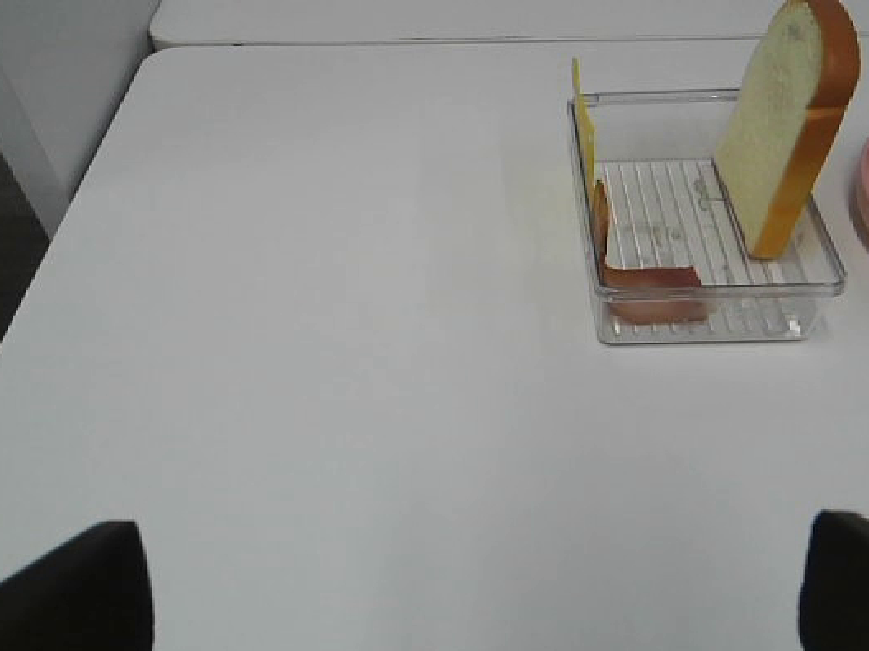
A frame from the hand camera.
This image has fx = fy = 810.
[request] vertical gripper-frame offset to the top bread slice seen at [802, 73]? No need to be exact.
[reply] 6 centimeters up
[request] How far past the fingertips, in the pointing direction, is the top bread slice seen at [802, 73]? No need to be exact.
[reply] roughly 37 centimeters
[request] How much left-right adjustment before the fingers are lined up with the top bread slice seen at [802, 73]? No need to be exact.
[reply] 18 centimeters to the right
